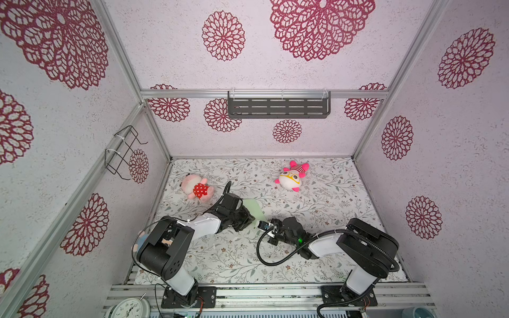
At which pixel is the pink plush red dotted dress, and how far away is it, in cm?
(194, 186), 101.2 cm
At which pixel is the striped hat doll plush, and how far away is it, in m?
(136, 247), 0.818 m
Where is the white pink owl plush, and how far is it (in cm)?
(290, 179), 103.2 cm
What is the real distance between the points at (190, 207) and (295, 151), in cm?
72.0
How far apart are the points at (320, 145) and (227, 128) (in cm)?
58.4
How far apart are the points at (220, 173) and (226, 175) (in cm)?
4.1
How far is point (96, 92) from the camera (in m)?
0.70
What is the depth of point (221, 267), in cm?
82.8
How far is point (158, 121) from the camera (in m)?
1.08
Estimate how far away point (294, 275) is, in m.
0.81
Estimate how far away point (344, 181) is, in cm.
112.1
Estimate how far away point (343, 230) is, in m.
0.54
